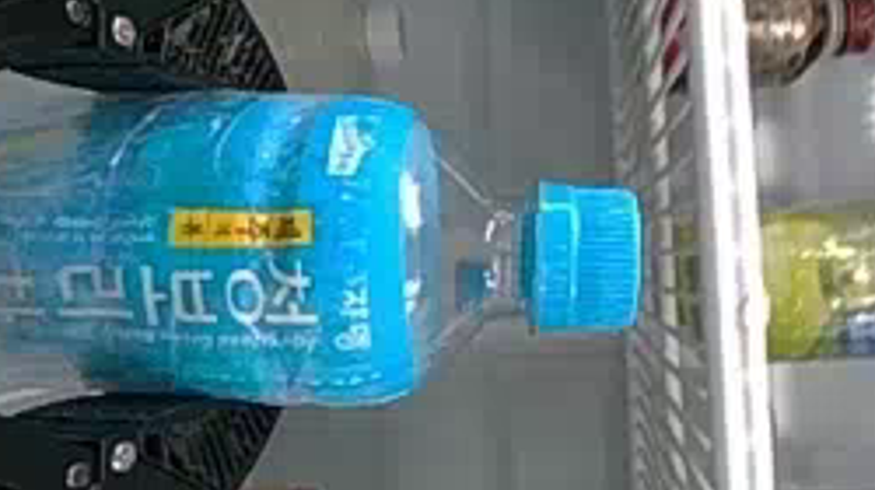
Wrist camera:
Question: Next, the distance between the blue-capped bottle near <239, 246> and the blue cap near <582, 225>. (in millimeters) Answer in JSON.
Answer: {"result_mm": 67}

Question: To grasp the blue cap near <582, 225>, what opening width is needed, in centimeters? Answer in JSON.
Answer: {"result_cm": 2.4}

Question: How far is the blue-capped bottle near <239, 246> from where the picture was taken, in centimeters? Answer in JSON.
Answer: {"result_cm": 13.6}

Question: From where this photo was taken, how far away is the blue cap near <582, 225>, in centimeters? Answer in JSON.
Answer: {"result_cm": 16.0}

